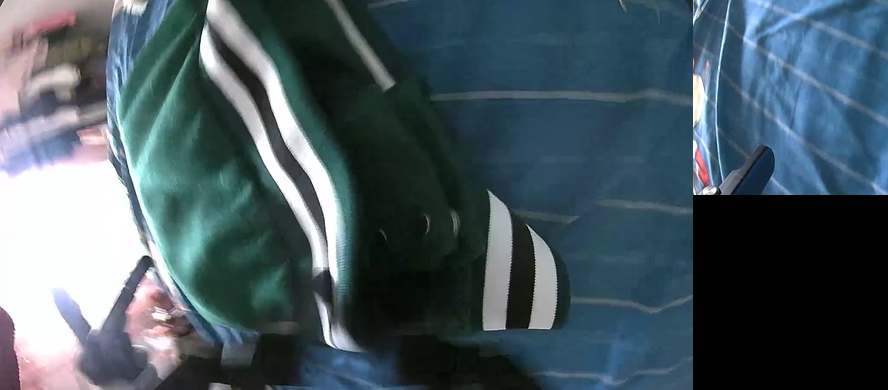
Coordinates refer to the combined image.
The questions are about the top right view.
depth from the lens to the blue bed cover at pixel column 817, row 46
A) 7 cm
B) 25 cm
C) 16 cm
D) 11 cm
B)
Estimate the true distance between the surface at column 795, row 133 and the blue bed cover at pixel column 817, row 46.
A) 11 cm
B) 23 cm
A)
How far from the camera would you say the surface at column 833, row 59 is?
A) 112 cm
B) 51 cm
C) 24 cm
C)
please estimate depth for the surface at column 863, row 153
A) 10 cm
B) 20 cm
B)
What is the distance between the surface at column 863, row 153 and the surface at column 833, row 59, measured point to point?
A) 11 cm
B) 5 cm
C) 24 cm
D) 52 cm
A)
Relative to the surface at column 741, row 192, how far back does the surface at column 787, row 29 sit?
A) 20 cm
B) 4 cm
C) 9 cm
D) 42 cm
A)
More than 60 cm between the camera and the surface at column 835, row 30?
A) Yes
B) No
B)
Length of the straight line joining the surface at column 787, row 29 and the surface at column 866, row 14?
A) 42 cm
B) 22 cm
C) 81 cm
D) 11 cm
D)
